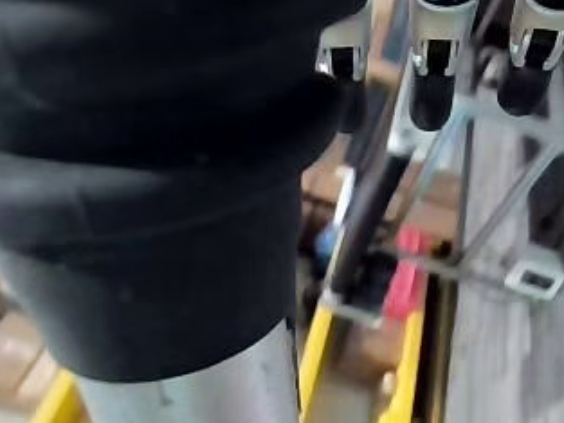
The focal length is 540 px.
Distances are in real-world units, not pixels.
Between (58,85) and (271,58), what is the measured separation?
0.020 m

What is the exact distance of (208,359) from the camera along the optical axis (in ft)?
0.295

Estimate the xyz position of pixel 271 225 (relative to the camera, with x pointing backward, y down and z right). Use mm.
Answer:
(-79, 2, -1)

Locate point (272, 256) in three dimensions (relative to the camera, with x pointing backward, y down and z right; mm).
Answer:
(-83, 7, -1)

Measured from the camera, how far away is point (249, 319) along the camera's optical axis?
3.45 inches

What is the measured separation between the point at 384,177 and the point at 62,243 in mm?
1078

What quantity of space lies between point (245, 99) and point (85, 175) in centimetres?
1.8

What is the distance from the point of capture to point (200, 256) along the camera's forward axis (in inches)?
2.87

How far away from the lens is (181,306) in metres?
0.077

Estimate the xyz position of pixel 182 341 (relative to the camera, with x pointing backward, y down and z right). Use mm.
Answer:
(-83, 19, -14)

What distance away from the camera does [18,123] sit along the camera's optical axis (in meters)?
0.057

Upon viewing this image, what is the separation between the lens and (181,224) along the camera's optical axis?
0.217ft

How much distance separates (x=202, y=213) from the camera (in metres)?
0.066

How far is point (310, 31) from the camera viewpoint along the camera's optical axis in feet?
0.202

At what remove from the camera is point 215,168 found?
0.206 feet
